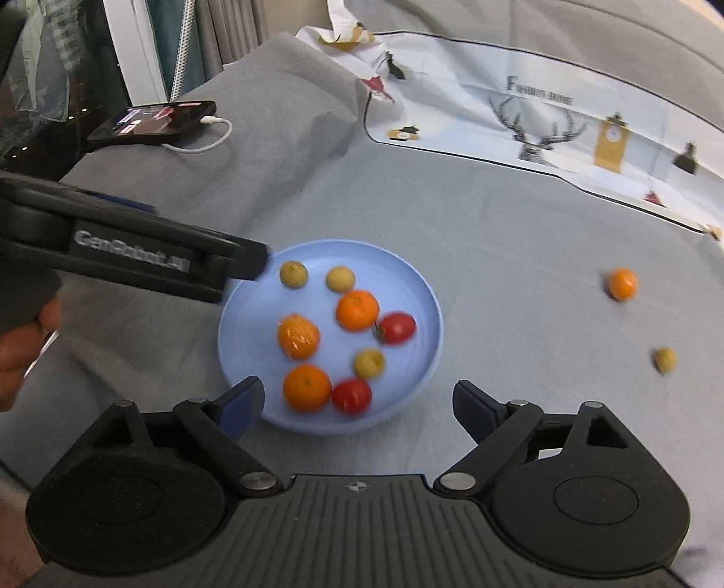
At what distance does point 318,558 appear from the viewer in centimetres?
3.9

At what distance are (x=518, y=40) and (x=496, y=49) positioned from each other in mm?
47

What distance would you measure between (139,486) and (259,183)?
358 mm

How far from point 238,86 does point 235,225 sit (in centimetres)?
18.8

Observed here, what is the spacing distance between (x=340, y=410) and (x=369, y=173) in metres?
0.36

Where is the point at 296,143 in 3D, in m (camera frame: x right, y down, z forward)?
(-0.078, -0.199, 0.382)

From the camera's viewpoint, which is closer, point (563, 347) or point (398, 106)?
point (563, 347)

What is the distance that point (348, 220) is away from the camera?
1.352ft

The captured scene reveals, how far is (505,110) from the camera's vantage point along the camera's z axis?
509 mm

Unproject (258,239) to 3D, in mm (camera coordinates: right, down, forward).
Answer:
(-115, -73, 371)

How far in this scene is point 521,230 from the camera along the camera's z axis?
15.51 inches

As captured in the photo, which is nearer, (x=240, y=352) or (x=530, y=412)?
(x=530, y=412)

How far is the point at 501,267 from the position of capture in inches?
14.16

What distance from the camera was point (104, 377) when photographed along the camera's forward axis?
0.22 meters

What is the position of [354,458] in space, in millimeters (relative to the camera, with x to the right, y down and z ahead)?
(-3, 120, 246)

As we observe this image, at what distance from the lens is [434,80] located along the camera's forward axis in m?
0.52

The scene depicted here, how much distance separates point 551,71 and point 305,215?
50.0 cm

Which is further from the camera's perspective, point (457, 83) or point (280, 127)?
point (457, 83)

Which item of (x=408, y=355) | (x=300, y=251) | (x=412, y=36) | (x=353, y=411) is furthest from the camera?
(x=412, y=36)

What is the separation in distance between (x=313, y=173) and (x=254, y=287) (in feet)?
0.67

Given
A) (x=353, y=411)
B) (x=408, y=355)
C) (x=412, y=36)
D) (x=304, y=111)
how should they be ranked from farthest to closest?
1. (x=412, y=36)
2. (x=304, y=111)
3. (x=408, y=355)
4. (x=353, y=411)

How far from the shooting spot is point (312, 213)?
415 millimetres

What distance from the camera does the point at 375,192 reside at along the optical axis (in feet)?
1.47
